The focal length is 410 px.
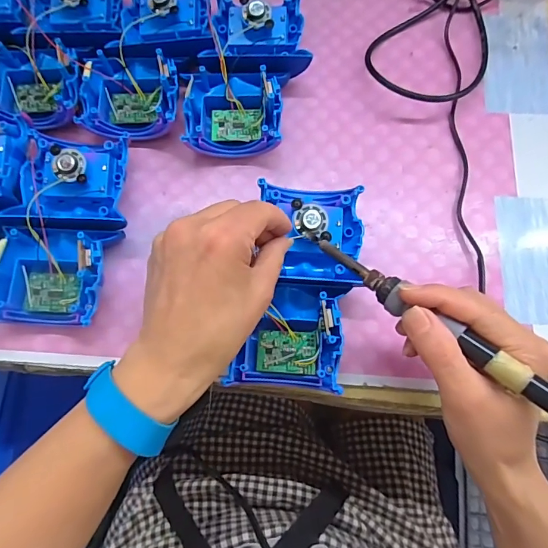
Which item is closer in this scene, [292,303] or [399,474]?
[292,303]

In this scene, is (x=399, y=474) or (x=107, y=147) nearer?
(x=107, y=147)

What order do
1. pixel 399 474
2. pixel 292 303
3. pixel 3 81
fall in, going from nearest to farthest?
pixel 292 303, pixel 3 81, pixel 399 474

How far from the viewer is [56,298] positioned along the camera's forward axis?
31.0 centimetres

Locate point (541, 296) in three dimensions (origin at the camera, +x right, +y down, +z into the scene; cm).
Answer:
(21.1, 1.7, 33.4)

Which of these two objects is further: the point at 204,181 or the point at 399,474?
the point at 399,474

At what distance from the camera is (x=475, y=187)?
35.7 cm

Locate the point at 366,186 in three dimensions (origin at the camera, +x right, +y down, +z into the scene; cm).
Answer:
(8.0, -7.6, 35.9)

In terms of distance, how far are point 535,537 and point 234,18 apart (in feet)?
1.47

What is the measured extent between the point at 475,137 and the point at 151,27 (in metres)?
0.31

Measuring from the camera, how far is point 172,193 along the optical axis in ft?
1.17

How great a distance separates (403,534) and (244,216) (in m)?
0.41

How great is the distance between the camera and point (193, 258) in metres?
0.21

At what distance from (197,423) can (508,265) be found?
392 millimetres

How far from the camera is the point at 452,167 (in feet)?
1.19

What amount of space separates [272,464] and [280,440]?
31 millimetres

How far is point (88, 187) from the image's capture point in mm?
327

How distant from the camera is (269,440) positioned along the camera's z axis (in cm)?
48.3

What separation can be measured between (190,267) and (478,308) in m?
0.16

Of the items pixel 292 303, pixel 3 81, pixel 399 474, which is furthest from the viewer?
pixel 399 474

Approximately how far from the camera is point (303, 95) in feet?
1.25

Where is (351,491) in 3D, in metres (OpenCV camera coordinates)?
(0.085, 0.242, 0.466)

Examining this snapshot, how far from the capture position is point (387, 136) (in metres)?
0.37
